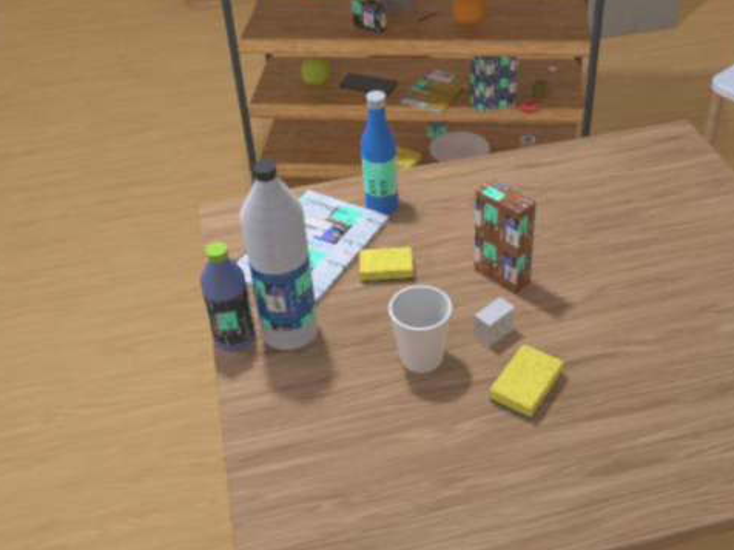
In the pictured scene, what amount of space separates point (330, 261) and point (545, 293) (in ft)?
1.165

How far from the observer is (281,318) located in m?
1.347

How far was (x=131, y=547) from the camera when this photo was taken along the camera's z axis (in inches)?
74.65

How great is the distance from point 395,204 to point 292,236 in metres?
0.396

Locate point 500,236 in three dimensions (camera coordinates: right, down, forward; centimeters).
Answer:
(20.6, -5.9, 139.8)

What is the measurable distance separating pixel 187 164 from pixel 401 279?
1.568m

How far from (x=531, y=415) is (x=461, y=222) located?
43.9cm

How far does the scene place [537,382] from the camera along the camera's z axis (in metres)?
1.281

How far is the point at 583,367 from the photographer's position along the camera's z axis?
1330mm

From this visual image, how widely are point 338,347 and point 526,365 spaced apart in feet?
0.933

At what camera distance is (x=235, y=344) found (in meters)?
1.387

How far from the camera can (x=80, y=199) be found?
277.2 cm

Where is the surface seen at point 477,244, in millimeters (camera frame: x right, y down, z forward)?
(177, -49, 1452)

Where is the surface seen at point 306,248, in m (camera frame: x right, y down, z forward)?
(-0.087, -0.038, 1.299)

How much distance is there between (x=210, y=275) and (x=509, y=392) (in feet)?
1.486

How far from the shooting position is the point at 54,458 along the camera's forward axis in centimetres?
207.1

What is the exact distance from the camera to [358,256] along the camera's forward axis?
154.0 cm

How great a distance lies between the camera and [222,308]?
1.335 meters
